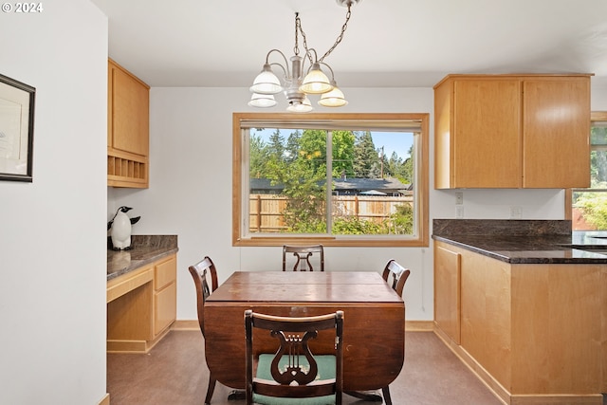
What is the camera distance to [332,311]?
2.01 m

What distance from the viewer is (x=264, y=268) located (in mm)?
3617

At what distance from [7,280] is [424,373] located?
2569mm

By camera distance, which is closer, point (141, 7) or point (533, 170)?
point (141, 7)

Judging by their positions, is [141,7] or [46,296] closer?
[46,296]

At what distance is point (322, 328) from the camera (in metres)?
1.44

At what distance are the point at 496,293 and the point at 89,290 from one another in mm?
2422

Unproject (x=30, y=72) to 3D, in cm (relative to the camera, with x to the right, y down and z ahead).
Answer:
(-116, -55, 159)

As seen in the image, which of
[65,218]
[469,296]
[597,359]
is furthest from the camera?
[469,296]

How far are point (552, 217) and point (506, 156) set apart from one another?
3.10 ft

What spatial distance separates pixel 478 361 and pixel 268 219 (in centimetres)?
217

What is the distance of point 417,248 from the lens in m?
3.62

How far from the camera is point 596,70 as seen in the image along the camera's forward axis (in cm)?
308

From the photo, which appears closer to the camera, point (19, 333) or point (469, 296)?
point (19, 333)

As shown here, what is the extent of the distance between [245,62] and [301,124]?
92 cm

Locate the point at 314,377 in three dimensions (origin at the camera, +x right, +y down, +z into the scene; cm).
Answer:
(4, 71, 151)

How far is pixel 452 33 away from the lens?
243 centimetres

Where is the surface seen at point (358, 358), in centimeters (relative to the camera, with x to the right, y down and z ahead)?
(29, 82, 196)

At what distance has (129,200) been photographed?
364 centimetres

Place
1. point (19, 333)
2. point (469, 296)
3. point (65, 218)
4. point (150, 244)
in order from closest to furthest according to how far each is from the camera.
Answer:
1. point (19, 333)
2. point (65, 218)
3. point (469, 296)
4. point (150, 244)

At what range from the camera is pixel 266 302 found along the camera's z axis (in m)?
2.06

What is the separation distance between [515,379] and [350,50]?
240cm

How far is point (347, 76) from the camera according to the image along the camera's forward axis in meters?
3.27
